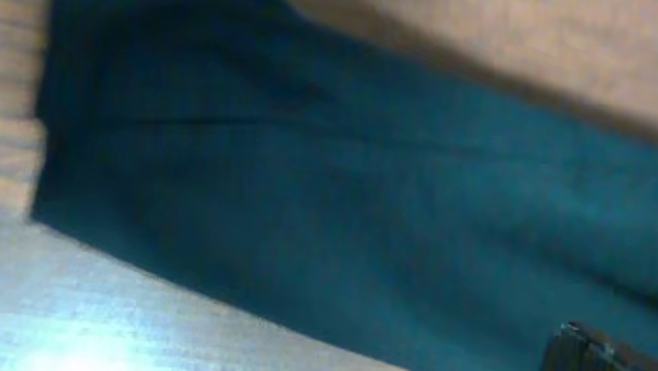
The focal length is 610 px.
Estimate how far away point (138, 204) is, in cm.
21.2
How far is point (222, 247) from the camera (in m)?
0.216
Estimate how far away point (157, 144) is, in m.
0.214
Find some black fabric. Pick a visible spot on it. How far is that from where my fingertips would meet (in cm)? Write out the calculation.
Where the fingertips would meet: at (253, 356), depth ≈ 9.5 cm
Black fabric: at (411, 215), depth ≈ 23.1 cm
Ahead = object depth − fingertip depth = 23.1 − 9.5 = 13.6 cm
Right of the fingertips ≈ 5.8 cm
Down from the fingertips ≈ -0.6 cm
Straight-line distance = √(ahead² + right² + down²) = √(13.6² + 5.8² + (-0.6)²) = 14.8 cm
